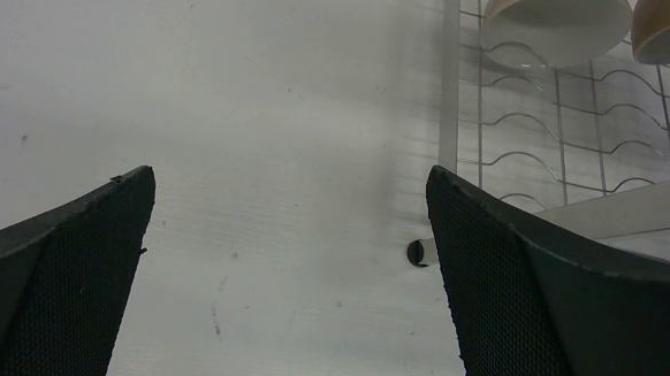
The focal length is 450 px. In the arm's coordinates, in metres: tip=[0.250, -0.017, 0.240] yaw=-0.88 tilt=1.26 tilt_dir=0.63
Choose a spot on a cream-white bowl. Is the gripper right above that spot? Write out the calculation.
Cream-white bowl: at (560, 7)
Spot straight below the gripper: (239, 269)
Gap right in the picture ≈ 0.236 m
Gap up in the picture ≈ 0.194 m
Picture right, in the arm's axes = (cos(yaw), sin(yaw)) = (cos(-0.88), sin(-0.88)) = (0.637, -0.771)
Picture up, in the arm's axes = (-sin(yaw), cos(yaw)) = (0.771, 0.637)
Move = gap right × picture right + gap up × picture up = 0.236 × (0.637, -0.771) + 0.194 × (0.771, 0.637) = (0.300, -0.058) m
Target = tip + move = (0.250, -0.017) + (0.300, -0.058) = (0.550, -0.075) m
Length of the move = √(0.300² + (-0.058)²) = 0.306 m
Lined up (within 0.02 m)? 0.306 ≥ 0.02, so no
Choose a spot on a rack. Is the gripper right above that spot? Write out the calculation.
Rack: at (549, 139)
Spot straight below the gripper: (239, 269)
Gap right in the picture ≈ 0.268 m
Gap up in the picture ≈ 0.112 m
Picture right, in the arm's axes = (cos(yaw), sin(yaw)) = (cos(-0.88), sin(-0.88)) = (0.637, -0.771)
Picture up, in the arm's axes = (-sin(yaw), cos(yaw)) = (0.771, 0.637)
Move = gap right × picture right + gap up × picture up = 0.268 × (0.637, -0.771) + 0.112 × (0.771, 0.637) = (0.257, -0.135) m
Target = tip + move = (0.250, -0.017) + (0.257, -0.135) = (0.507, -0.152) m
Length of the move = √(0.257² + (-0.135)²) = 0.290 m
Lined up (within 0.02 m)? 0.290 ≥ 0.02, so no
